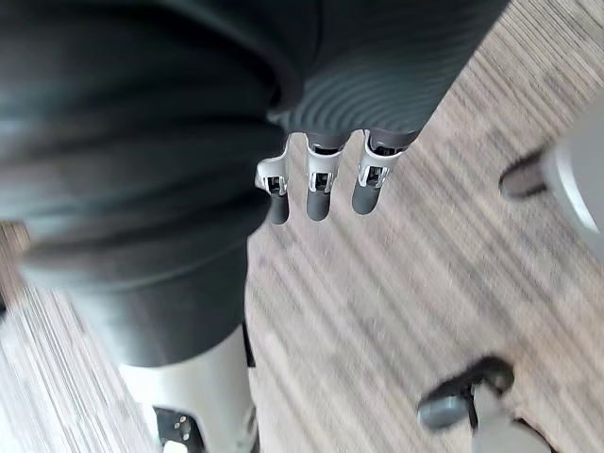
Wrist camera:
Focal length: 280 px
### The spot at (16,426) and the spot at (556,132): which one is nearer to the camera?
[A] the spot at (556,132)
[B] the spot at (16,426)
[A] the spot at (556,132)

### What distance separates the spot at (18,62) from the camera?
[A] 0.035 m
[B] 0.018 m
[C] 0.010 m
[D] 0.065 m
[A] 0.035 m

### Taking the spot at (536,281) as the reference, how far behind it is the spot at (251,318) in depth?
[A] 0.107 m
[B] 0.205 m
[B] 0.205 m

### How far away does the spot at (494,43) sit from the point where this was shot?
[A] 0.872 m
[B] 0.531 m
[B] 0.531 m

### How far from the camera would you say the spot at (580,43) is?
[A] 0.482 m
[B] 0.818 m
[A] 0.482 m

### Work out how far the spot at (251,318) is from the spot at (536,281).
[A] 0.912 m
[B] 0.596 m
[B] 0.596 m

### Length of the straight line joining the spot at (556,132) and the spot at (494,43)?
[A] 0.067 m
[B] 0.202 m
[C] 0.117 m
[B] 0.202 m

